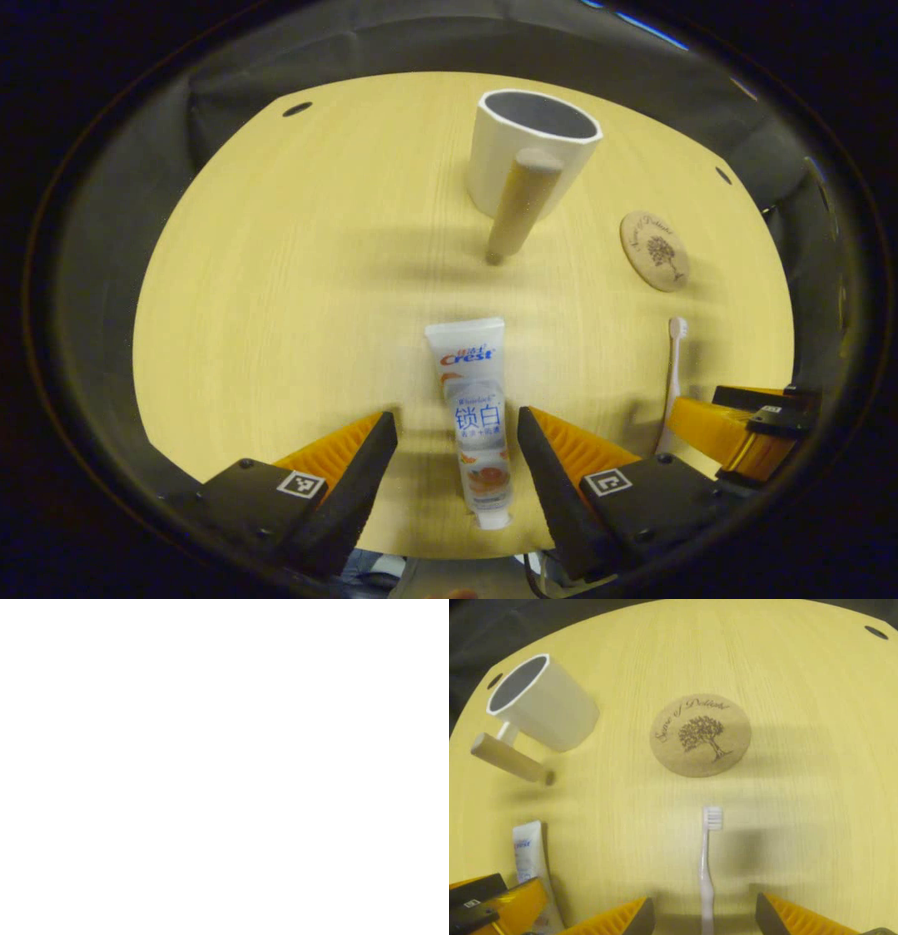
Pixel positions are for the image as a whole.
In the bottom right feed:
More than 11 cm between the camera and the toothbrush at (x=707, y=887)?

Yes

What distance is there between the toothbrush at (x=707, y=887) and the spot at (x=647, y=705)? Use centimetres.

Straight line: 18.6 cm.

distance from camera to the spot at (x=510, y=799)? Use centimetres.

Its depth is about 22.2 cm.

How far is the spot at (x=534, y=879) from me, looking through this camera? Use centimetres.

Roughly 14.3 cm from the viewpoint.

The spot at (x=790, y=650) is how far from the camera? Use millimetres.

It's about 221 mm away.

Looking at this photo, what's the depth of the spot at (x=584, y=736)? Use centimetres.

Depth: 21.6 cm.

